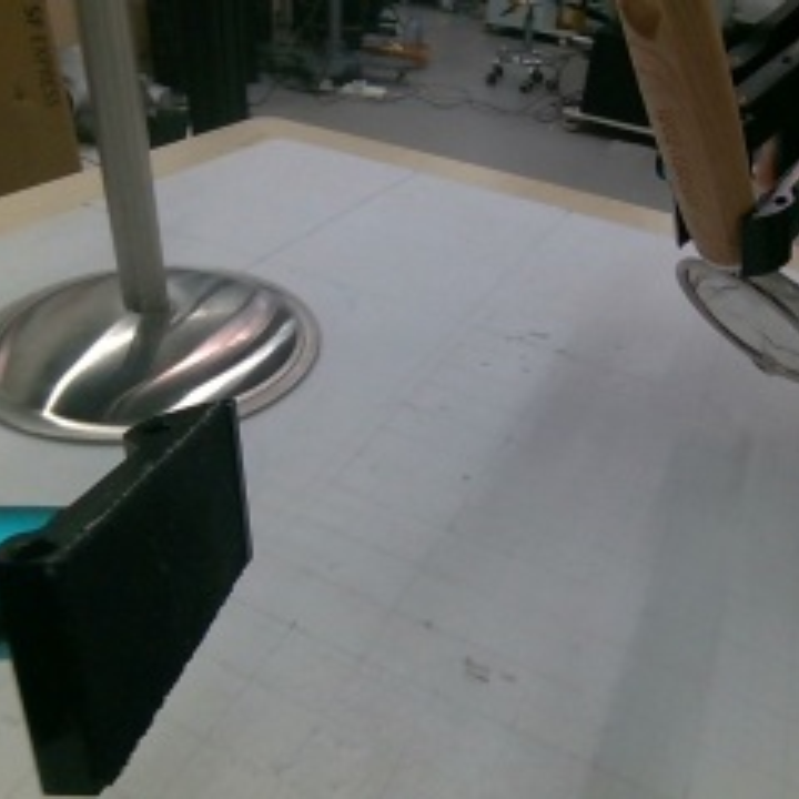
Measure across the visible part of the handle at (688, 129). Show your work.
True size ≈ 1.9 cm
Edge pixels: (656, 139), (736, 117)
Size in pixels = sqrt((736 - 656)^2 + (139 - 117)^2) = 83 px
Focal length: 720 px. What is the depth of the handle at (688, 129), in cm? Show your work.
Depth = focal length * true size / size in pixels = 720 * 1.9 / 83 = 16.5 cm
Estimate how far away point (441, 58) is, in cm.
389.4
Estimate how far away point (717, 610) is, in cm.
23.9
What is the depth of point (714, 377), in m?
0.361
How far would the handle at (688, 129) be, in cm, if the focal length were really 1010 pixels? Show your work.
Depth = focal length * true size / size in pixels = 1010 * 1.9 / 83 = 23.1 cm
